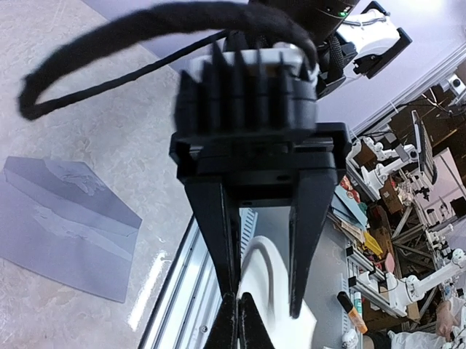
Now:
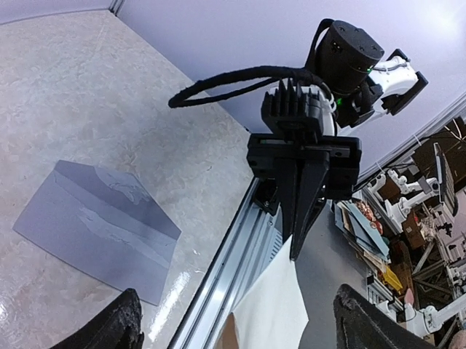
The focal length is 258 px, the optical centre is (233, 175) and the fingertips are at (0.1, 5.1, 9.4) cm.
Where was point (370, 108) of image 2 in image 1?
[341, 74]
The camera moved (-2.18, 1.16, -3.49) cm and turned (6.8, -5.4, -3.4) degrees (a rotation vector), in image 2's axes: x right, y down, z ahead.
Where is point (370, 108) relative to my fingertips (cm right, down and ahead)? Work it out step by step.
Match in image 1: (341, 74)
Lens distortion: too large to triangulate
Depth by eye ≈ 26.0 cm
Right of the camera ≈ 15.7 cm
Down from the camera ≈ -7.6 cm
Offset = (right, down, depth) - fingertips = (15.7, -7.6, 26.0) - (0.1, 5.1, 9.4) = (15.6, -12.7, 16.6) cm
Is that point where the fingertips would close? no
